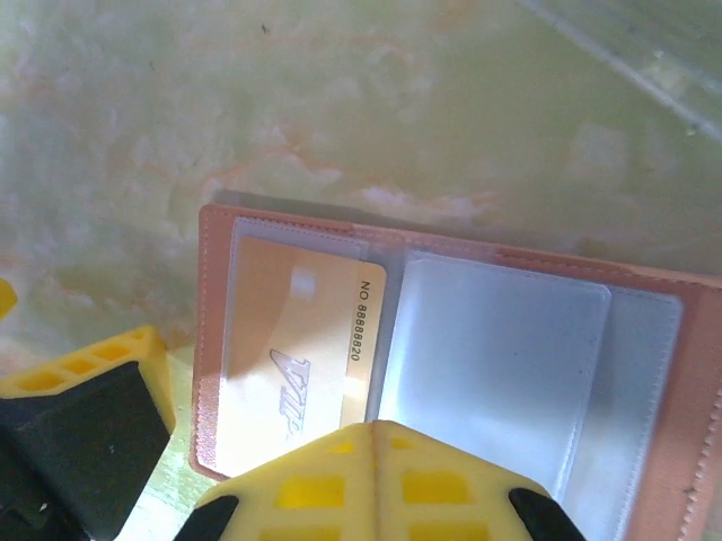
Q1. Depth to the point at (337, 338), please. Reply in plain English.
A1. Relative to the camera, the point at (337, 338) sits at a depth of 0.147 metres.

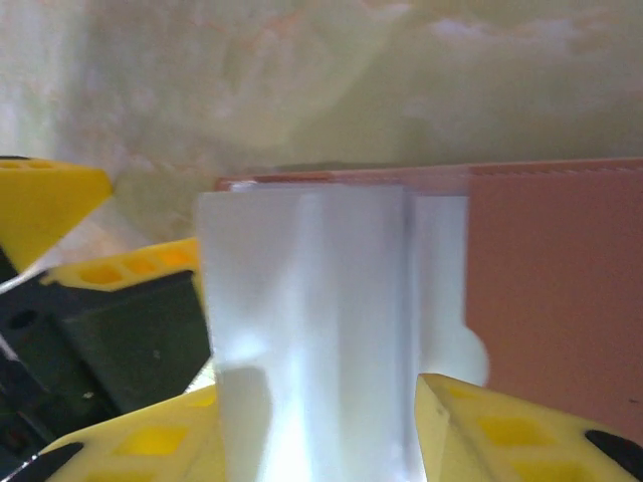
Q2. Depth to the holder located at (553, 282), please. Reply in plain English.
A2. Relative to the camera, the holder located at (553, 282) sits at a depth of 0.091 metres.

